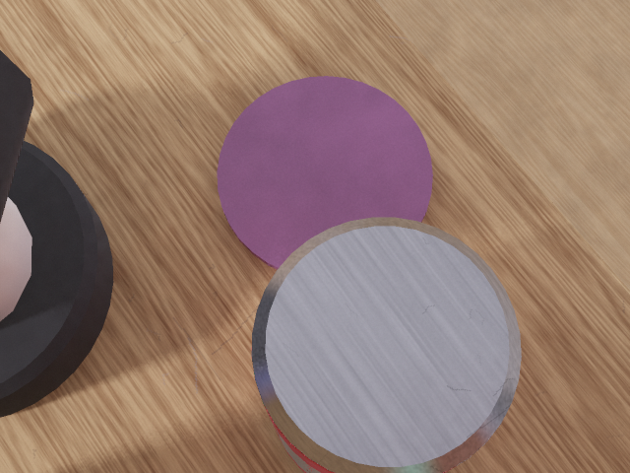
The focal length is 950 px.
Give me the depth of the can near <385, 350>.
around 25.6 centimeters
How distant is the can near <385, 350> from the coaster near <320, 164>?
around 14.4 centimeters
Give me the depth of the coaster near <320, 164>.
around 38.6 centimeters
Estimate the camera's range to the surface at <523, 347>.
around 36.7 centimeters
Please report the distance between the lens and the surface at <404, 149>.
around 38.7 centimeters
Is the surface at <440, 220> less than 80 centimeters out from the lens? True or false?
true
